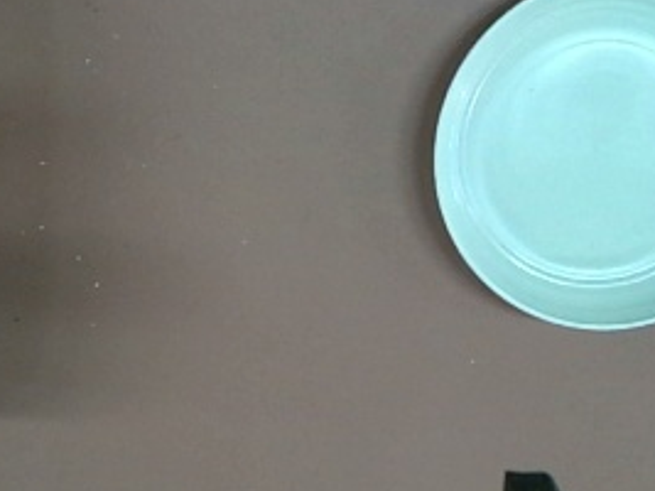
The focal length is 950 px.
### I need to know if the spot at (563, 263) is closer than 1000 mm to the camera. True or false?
true

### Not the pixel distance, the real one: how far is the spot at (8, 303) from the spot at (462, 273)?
About 263 mm apart.

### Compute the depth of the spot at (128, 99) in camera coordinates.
520 mm from the camera.

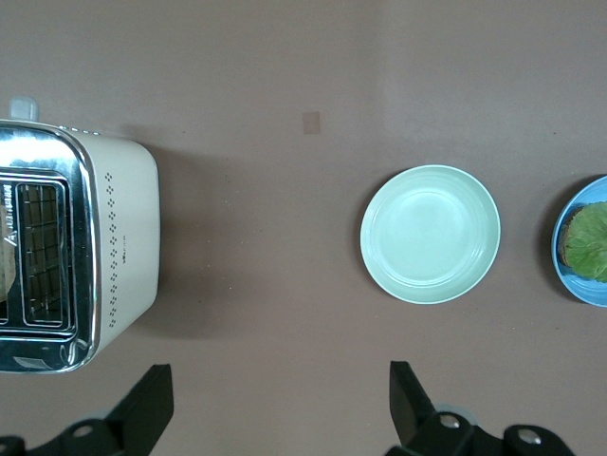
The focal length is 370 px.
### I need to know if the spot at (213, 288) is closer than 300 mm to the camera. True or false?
false

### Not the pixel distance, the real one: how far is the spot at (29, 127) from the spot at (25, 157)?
About 27 mm apart.

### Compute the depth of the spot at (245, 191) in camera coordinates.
524 mm from the camera.

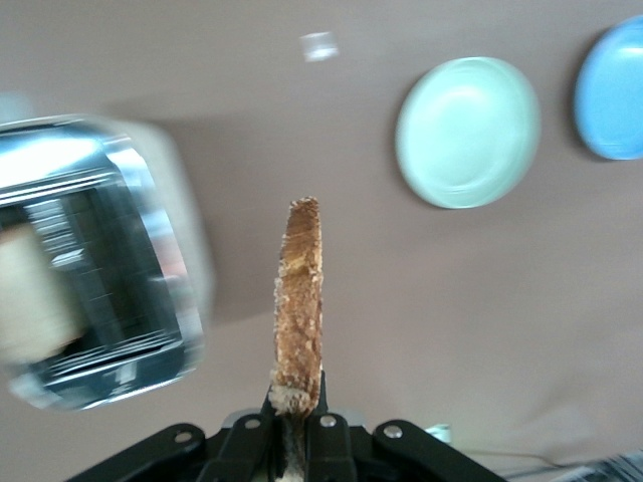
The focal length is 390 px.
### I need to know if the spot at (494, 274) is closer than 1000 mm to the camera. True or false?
true

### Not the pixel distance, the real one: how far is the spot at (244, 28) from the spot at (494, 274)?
About 509 mm apart.

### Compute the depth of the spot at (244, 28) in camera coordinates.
453 mm from the camera.

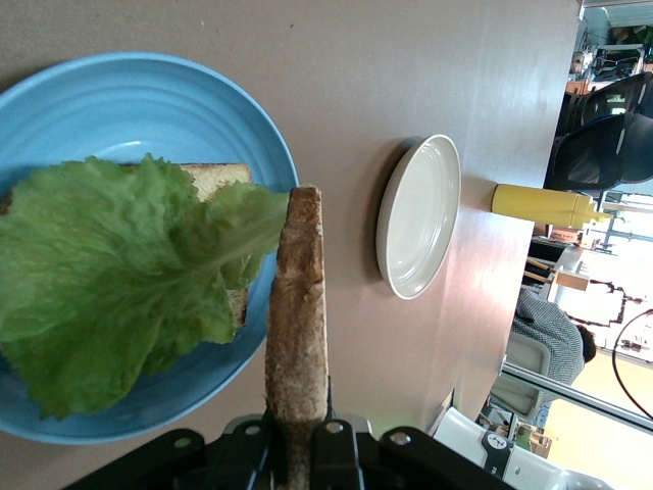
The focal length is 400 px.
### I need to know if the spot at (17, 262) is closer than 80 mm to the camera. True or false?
false

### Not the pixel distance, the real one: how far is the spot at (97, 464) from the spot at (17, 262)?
About 145 mm apart.

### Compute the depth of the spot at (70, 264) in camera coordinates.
165 mm from the camera.

